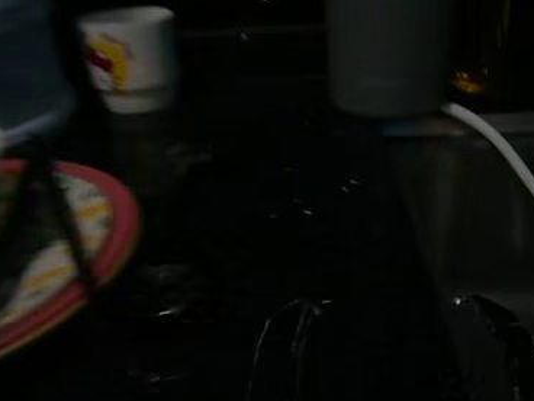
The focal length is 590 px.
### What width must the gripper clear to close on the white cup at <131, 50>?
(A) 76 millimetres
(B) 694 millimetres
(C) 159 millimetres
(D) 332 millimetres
A

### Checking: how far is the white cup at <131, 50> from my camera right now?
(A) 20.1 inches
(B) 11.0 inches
A

